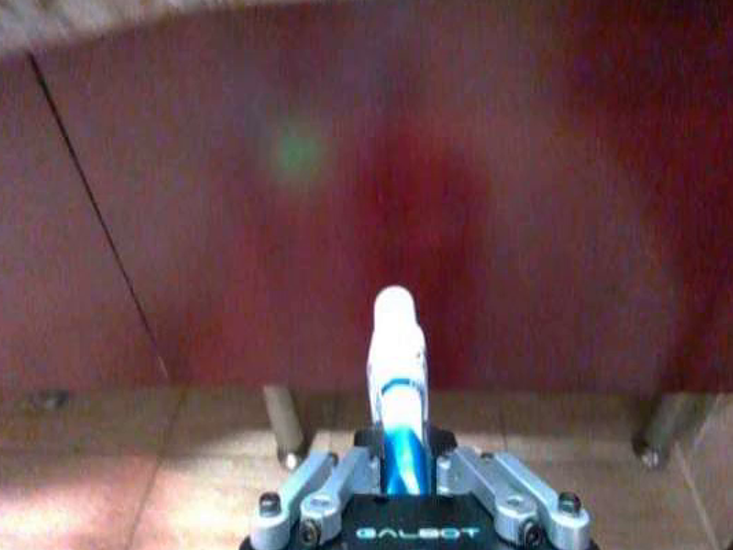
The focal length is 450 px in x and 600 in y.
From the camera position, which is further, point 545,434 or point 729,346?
point 545,434

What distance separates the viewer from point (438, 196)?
1.454 ft

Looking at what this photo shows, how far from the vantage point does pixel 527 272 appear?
18.90 inches

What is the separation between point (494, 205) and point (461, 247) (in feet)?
0.161

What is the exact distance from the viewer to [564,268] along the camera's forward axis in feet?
1.555

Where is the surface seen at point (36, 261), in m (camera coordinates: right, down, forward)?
(-0.380, -0.012, 0.525)

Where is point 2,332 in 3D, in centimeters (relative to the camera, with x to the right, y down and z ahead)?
(-47.4, 5.7, 59.1)

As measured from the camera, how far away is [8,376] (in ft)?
2.085

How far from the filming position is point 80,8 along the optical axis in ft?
1.024

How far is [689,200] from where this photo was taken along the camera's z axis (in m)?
0.423

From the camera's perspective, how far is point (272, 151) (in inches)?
17.01

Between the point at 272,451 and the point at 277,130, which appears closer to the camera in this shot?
the point at 277,130

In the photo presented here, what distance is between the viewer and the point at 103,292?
0.541 m

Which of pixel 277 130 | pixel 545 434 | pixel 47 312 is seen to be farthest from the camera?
pixel 545 434

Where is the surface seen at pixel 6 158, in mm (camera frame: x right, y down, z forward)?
(-360, -87, 460)

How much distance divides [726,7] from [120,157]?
1.750 ft

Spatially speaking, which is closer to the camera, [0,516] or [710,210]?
[710,210]

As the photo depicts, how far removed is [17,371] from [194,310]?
0.299m

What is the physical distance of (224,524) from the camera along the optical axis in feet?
2.366

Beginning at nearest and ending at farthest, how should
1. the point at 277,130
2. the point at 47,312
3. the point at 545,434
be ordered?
the point at 277,130, the point at 47,312, the point at 545,434

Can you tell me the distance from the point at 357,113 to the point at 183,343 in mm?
333

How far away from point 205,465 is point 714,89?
809 millimetres

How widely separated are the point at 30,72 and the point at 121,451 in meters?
0.583
